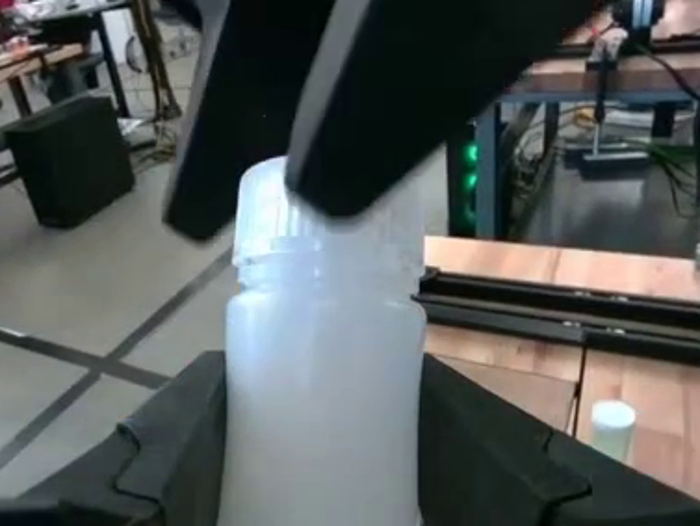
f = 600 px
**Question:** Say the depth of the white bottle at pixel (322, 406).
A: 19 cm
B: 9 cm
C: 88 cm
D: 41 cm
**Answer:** B

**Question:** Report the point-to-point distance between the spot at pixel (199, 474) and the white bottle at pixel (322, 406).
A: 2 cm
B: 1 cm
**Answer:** A

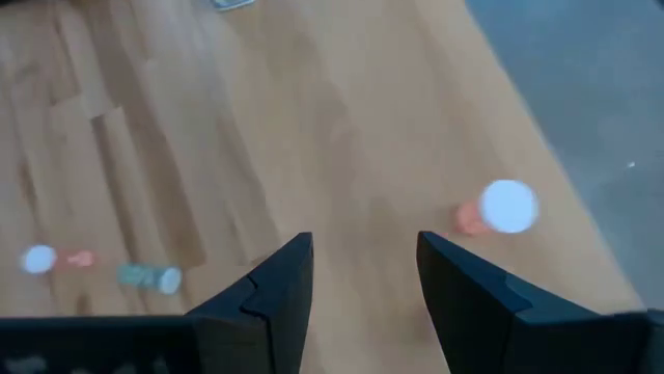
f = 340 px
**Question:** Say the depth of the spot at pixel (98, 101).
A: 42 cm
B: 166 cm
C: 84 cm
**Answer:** A

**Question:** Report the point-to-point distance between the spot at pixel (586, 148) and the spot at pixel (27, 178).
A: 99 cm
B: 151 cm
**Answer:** B

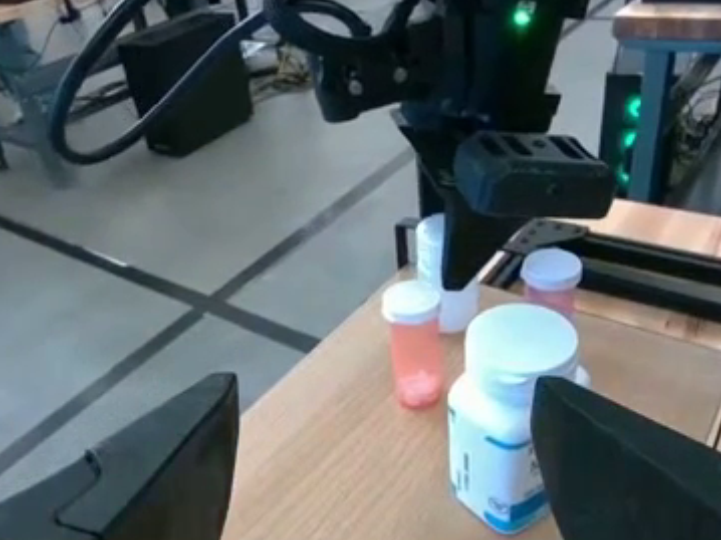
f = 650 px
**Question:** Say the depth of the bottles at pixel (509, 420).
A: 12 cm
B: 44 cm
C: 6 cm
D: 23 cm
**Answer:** D

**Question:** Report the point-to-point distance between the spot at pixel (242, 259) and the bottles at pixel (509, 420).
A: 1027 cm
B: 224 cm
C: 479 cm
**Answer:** B

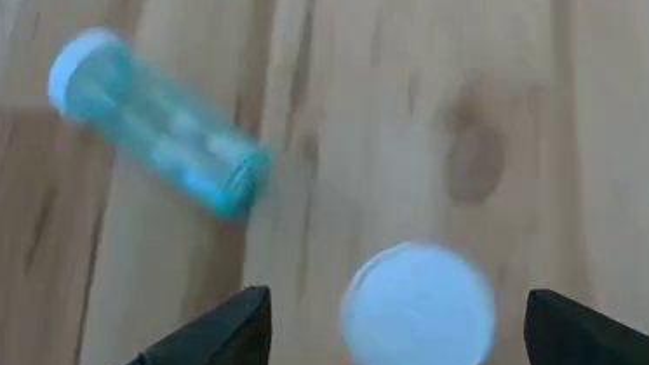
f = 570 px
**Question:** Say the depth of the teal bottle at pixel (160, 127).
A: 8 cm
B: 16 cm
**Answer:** B

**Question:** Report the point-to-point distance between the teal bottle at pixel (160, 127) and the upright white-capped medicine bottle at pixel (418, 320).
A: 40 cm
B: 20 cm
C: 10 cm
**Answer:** C

